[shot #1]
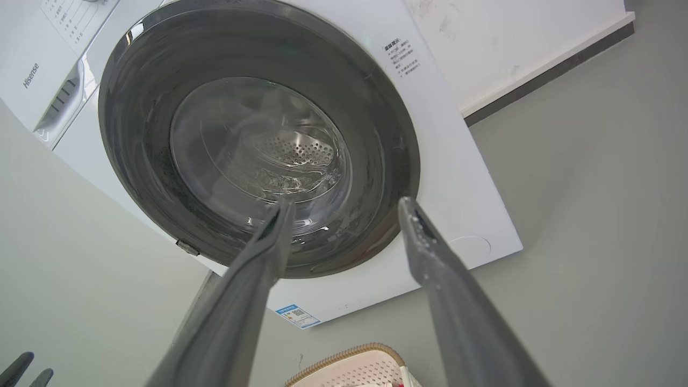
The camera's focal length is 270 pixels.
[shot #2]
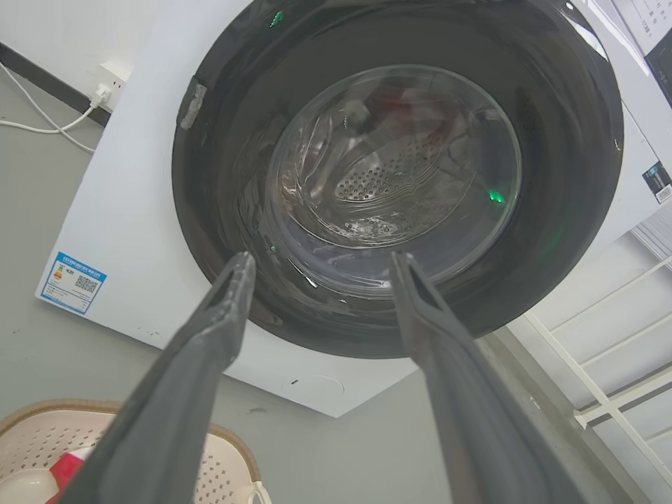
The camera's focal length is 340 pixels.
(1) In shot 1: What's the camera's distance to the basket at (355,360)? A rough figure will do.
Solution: 48 centimeters
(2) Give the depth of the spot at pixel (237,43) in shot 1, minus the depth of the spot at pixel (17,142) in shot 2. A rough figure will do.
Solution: -41 centimeters
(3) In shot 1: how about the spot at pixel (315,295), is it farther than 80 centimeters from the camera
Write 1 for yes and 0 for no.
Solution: 0
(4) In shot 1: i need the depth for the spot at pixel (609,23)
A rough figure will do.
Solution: 76 centimeters
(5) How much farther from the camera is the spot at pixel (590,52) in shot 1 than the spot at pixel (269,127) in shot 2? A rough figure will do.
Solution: 46 centimeters
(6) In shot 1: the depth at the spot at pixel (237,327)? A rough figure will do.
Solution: 6 centimeters
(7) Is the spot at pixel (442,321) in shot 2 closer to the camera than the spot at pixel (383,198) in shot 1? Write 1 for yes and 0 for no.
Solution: 1
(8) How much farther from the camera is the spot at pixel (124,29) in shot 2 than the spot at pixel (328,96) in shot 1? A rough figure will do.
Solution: 45 centimeters
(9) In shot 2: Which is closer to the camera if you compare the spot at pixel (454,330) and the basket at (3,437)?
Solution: The spot at pixel (454,330)
